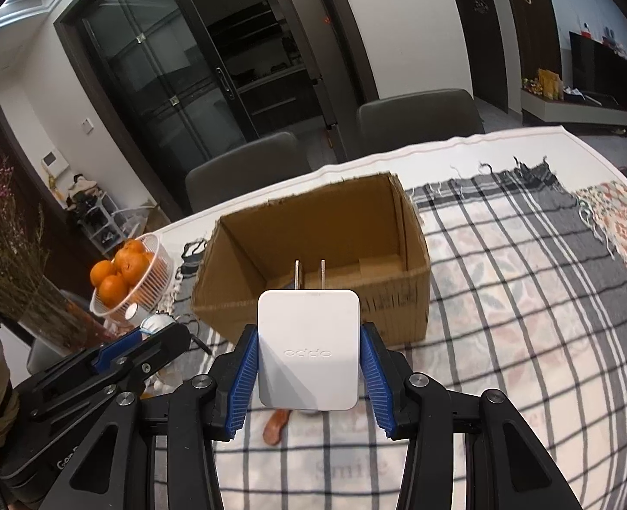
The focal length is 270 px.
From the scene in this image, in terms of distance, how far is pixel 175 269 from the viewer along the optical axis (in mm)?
575

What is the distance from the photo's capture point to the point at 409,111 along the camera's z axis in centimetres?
61.7

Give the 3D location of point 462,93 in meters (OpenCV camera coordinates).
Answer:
(0.426, -0.462, 0.572)

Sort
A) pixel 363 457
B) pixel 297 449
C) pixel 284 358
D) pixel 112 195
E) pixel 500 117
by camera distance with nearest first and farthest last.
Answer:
pixel 284 358 → pixel 363 457 → pixel 297 449 → pixel 112 195 → pixel 500 117

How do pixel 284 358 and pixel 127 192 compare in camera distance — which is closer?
pixel 284 358

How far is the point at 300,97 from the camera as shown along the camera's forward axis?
2908 millimetres

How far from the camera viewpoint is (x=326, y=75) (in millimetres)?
1321

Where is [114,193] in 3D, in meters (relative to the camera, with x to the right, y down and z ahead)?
(-1.436, -0.455, 1.502)

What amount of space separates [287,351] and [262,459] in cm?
25.4

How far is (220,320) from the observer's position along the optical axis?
25.4 centimetres

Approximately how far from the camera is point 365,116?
0.638m

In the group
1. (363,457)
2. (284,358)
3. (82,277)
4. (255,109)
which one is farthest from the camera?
(255,109)

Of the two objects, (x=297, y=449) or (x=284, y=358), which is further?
(x=297, y=449)

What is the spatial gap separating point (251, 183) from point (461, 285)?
0.585m

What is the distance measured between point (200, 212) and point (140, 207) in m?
1.193

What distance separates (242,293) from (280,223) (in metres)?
0.109

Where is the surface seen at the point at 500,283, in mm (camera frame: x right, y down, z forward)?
(261, 38, 303)

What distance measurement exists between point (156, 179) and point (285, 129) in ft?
6.689

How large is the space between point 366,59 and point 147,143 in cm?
143.2

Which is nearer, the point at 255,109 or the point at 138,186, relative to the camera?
the point at 138,186

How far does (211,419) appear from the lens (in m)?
0.064

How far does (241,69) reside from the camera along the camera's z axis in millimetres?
2834

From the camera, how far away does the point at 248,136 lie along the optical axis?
146.0 centimetres
